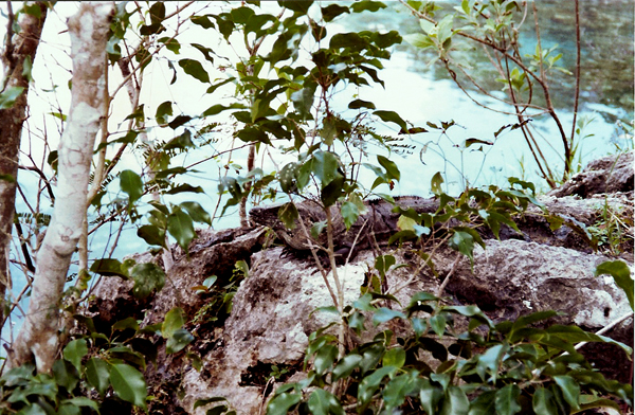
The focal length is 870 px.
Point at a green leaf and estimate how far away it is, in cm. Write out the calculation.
Location: (618, 275)
Opposite edges: (605, 262), (632, 308)
Size in pixels = sqrt((632 - 605)^2 + (308 - 262)^2) = 53 px
Real size: about 10.0 cm
Depth = focal length * real size / size in pixels = 870 * 10.0 / 53 = 164.2 cm
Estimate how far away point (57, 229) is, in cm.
166.6
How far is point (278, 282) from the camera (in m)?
2.126
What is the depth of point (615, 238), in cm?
220.1
